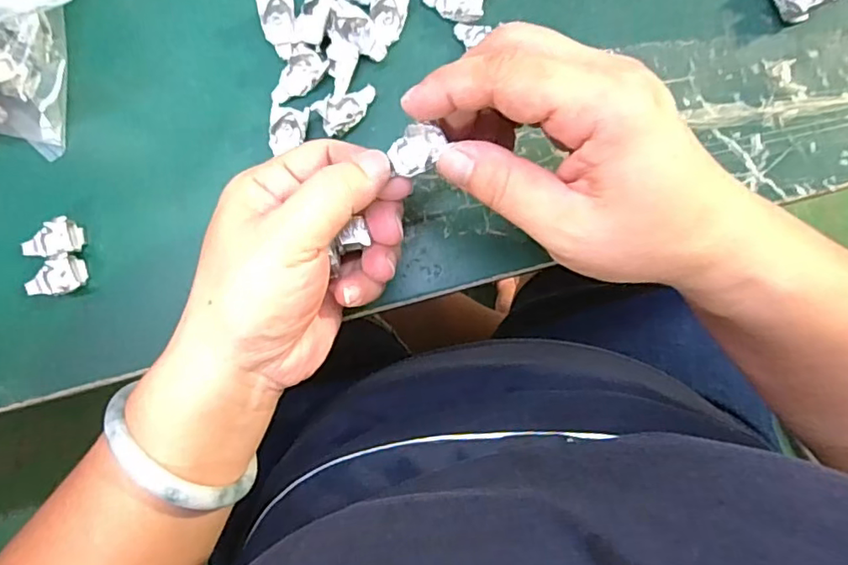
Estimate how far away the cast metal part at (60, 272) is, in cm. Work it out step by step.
Edges: (25, 289), (87, 266)
Physical size ≈ 3.3 cm
Apparent size = sqrt((87 - 25)^2 + (289 - 266)^2) = 66 px
Focal length ≈ 570 px
Depth = focal length * physical size / apparent size = 570 * 3.3 / 66 = 28.5 cm
